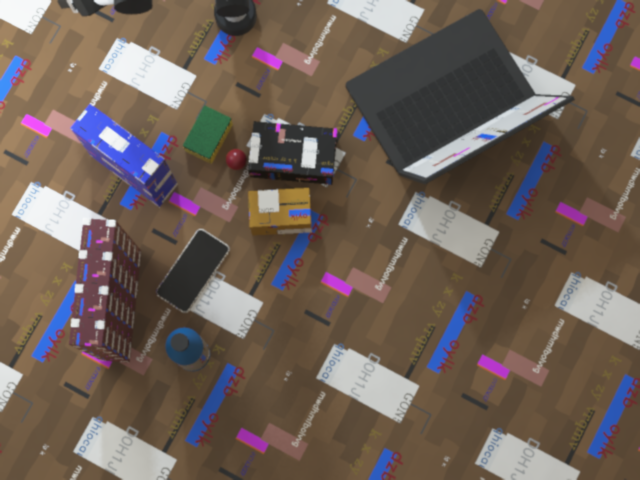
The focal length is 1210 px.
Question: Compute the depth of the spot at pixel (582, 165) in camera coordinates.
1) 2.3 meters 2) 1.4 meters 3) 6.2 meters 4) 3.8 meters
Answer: 1)

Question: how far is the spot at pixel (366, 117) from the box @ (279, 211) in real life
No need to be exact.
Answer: 0.3 meters

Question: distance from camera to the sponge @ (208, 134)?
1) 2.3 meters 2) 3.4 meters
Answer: 1)

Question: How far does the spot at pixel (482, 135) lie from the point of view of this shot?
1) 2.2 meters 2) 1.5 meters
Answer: 1)

